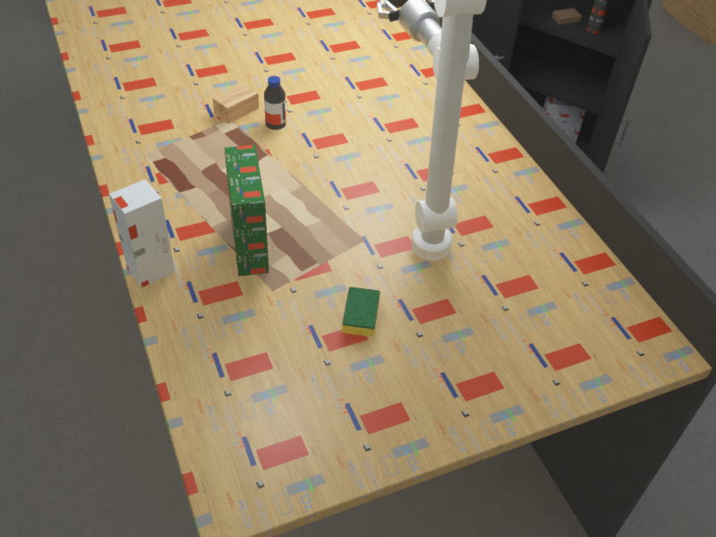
Operator: Who's farther from the camera here, the block near 235,103 or the box near 142,232?
Robot: block
Operator: Give me the range from the camera to the bottle near 275,104. Give it in centimeters. Leave out the unit.
Robot: 186
Operator: is the spot at 234,157 closer than 400cm to the camera
Robot: Yes
Operator: Work out how far the spot at 596,240 is from the camera's viewpoint. Give it in centimeters. Leave out the unit.
Robot: 171
Operator: What is the distance between the bottle near 275,104 and the box near 142,232, measured point to point, in centimeters? Leave out the unit.
Robot: 55
Operator: Let me know the depth of the spot at 283,99. Give it in centimeters. Leave out the unit.
Robot: 187
Operator: Please compute the straight-line distance between the block near 235,103 and the spot at 276,189. Give it in centimeters. Leave out the unit.
Robot: 28
Operator: Quick one: depth of the spot at 285,123, in centimeters? Leave out the unit.
Robot: 193
